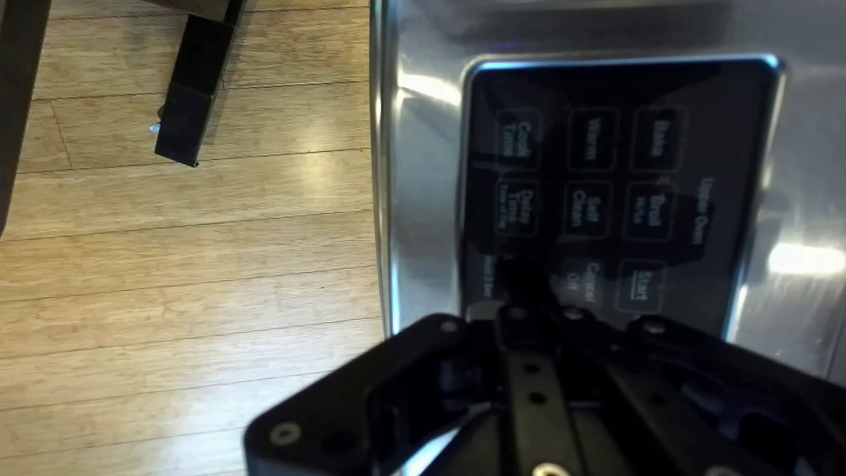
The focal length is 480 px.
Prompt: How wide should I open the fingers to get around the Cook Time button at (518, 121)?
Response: 1.4 cm

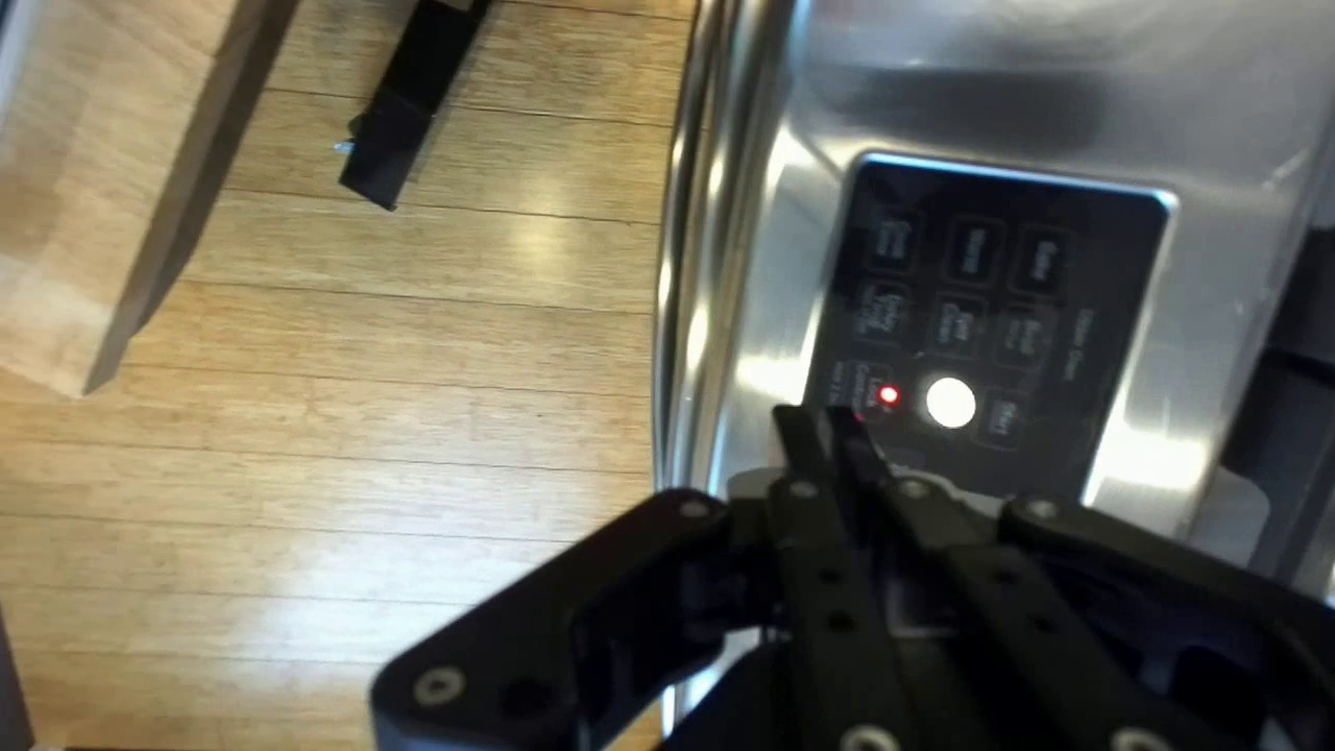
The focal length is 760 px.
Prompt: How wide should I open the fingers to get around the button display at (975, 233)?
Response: 1.5 cm

